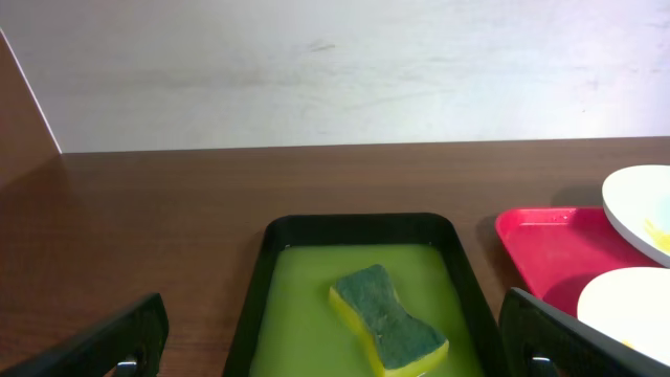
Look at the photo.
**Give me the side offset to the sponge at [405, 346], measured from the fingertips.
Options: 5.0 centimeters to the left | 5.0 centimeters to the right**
5.0 centimeters to the right

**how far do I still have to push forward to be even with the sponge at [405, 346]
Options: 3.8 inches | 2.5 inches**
3.8 inches

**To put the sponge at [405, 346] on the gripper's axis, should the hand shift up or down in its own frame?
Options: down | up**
down

